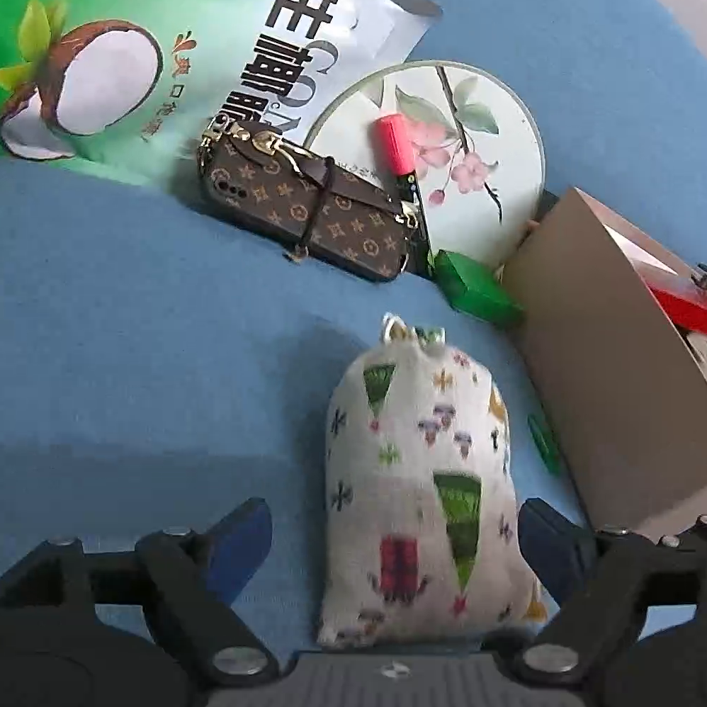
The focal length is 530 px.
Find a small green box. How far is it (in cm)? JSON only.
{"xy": [470, 287], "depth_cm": 38.3}
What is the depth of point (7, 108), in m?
0.21
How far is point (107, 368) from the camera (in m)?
0.19
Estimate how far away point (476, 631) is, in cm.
17.2
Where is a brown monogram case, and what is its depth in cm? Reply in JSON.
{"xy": [261, 182], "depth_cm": 30.1}
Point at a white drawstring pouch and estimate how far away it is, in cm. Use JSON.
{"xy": [422, 534], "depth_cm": 17.9}
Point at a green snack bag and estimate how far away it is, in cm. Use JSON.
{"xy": [100, 47], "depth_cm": 22.0}
